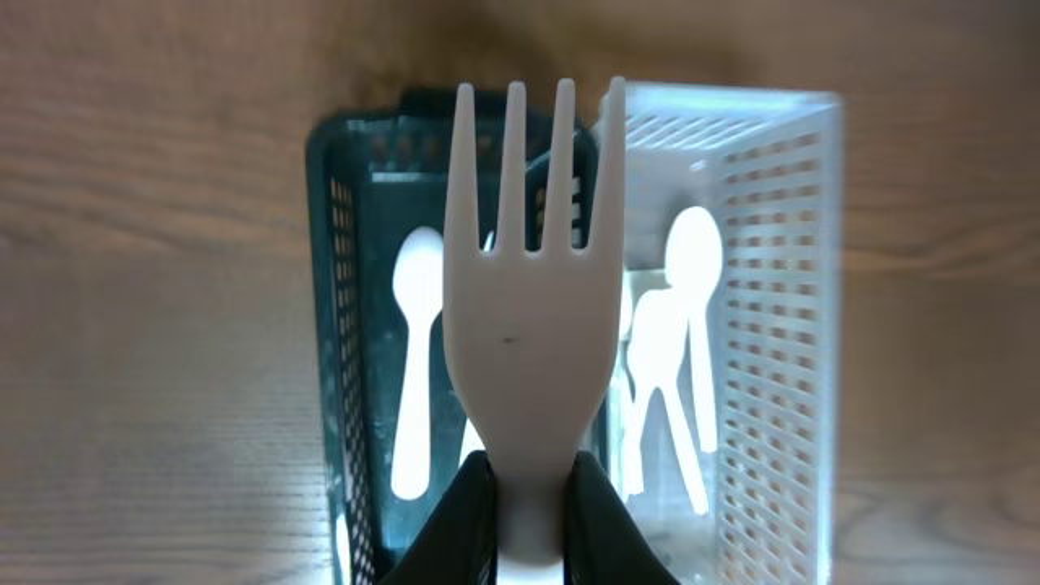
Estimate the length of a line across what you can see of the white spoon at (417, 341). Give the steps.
True span ≈ 15.9 cm
Opposite edges: (416, 498), (418, 228)
Span in the image = √((418 − 416)² + (498 − 228)²) = 270 px
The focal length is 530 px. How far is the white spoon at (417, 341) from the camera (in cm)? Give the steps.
Distance = focal length × true span / span in the image = 530 × 15.9 / 270 = 31.2 cm
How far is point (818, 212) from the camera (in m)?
0.27
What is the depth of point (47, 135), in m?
0.26
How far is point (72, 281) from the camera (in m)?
0.27
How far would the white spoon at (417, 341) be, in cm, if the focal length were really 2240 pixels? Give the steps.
Distance = focal length × true span / span in the image = 2240 × 15.9 / 270 = 131.9 cm
